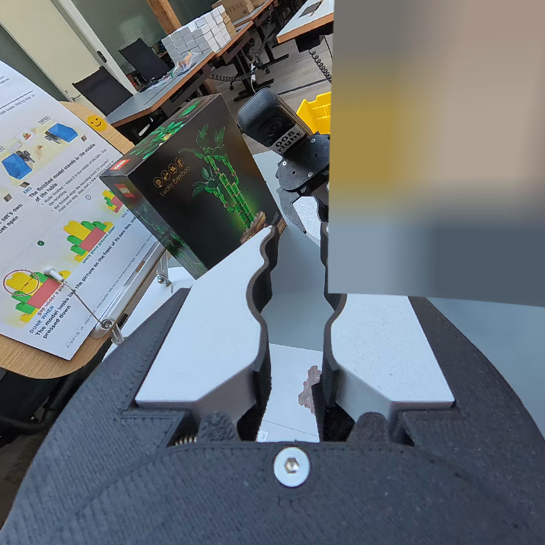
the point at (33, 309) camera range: 37 centimeters
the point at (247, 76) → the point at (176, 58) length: 96 centimeters
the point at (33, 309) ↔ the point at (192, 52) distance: 328 centimeters
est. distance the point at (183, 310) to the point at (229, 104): 472 centimeters
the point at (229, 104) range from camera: 414 centimeters
